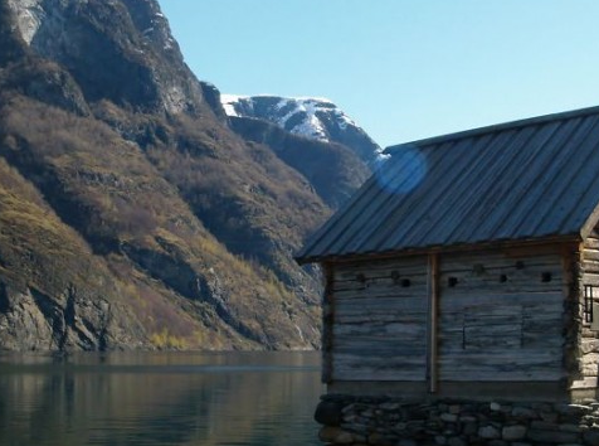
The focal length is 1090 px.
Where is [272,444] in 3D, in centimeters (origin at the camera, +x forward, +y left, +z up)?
(4103, 103, -838)

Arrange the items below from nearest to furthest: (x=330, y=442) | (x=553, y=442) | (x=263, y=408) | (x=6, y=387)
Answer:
(x=553, y=442) → (x=330, y=442) → (x=263, y=408) → (x=6, y=387)

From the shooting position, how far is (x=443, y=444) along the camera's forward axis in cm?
2500

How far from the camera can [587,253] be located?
969 inches

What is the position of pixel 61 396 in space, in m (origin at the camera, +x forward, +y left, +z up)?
(66.02, 14.56, -10.56)

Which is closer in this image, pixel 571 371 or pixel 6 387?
pixel 571 371

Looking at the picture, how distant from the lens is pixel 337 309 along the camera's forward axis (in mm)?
28488

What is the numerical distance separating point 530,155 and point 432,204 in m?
2.72

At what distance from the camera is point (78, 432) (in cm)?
4437

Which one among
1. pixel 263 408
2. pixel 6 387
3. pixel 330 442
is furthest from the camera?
pixel 6 387

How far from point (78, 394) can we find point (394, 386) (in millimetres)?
44130

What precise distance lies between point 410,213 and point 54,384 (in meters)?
54.8

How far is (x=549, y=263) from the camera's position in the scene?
24.4 metres

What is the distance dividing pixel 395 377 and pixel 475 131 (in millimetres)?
7533

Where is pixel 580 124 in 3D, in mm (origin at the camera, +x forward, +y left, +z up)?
(27601, -7083, 2482)

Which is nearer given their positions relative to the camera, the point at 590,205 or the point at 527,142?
the point at 590,205

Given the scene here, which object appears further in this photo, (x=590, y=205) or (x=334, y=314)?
(x=334, y=314)

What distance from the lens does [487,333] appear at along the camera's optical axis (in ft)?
82.7

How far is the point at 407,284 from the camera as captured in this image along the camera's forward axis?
27030 millimetres

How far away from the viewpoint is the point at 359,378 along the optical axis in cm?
2756

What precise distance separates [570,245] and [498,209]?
216 cm

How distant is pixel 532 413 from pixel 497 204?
516 centimetres

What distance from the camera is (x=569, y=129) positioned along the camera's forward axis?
27.7 metres
